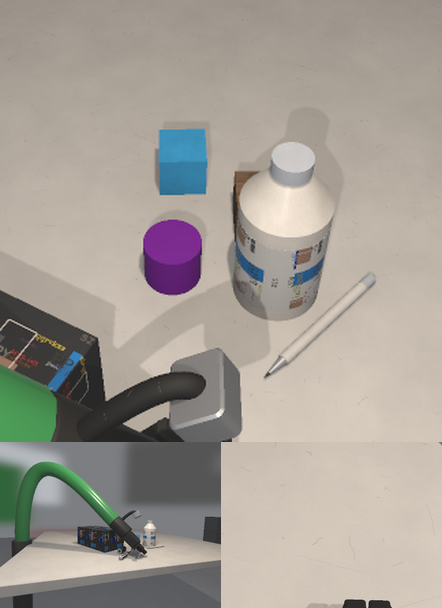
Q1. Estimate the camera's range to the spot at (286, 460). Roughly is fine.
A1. 20 centimetres

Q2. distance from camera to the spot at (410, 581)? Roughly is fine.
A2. 17 centimetres

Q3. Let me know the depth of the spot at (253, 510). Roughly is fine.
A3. 19 centimetres

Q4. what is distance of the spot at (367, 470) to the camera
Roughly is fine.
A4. 20 centimetres

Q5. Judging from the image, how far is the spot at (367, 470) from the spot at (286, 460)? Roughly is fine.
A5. 4 centimetres

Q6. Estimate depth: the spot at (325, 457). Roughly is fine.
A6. 20 centimetres

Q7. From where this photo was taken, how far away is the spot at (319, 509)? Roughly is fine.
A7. 19 centimetres

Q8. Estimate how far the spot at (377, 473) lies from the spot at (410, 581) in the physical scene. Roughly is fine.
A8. 6 centimetres

